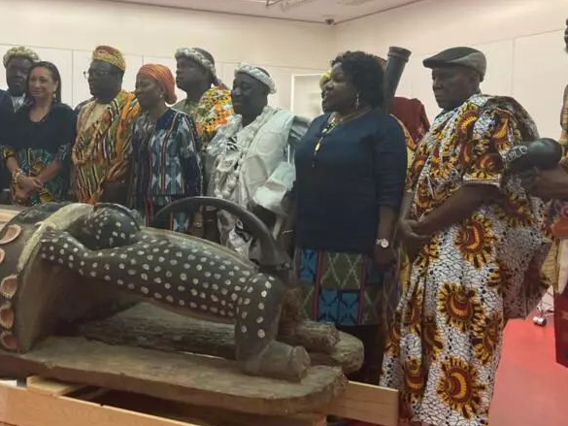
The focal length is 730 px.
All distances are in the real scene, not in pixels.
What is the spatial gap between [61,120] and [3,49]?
4557 mm

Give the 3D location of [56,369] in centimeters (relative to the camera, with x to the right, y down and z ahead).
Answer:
(-74, 51, 232)

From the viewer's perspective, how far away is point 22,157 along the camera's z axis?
3.74 m

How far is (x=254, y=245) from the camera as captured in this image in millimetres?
3111

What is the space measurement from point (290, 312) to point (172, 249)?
0.45 metres

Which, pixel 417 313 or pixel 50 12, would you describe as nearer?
pixel 417 313

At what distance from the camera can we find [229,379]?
215 cm

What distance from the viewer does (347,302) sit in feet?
9.29

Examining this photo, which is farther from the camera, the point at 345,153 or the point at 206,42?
the point at 206,42

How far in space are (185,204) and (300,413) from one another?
81 centimetres

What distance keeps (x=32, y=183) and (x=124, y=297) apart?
47.3 inches

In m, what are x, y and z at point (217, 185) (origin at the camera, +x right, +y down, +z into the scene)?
(-0.31, -0.12, 3.32)

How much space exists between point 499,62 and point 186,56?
4.24 metres

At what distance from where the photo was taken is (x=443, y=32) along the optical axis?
804 cm

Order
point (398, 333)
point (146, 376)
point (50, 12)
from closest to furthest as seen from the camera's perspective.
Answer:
point (146, 376), point (398, 333), point (50, 12)

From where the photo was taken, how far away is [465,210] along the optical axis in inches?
94.2

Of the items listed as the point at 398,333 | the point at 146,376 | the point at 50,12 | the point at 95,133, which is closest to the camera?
the point at 146,376

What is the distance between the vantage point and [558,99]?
6.45m

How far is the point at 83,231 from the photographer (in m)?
2.50

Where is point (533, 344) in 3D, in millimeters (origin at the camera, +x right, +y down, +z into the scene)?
(1611, 851, 4828)

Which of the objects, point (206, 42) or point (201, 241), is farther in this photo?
point (206, 42)

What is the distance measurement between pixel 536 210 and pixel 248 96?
1.37 meters

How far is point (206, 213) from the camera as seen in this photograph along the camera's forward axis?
10.8 feet
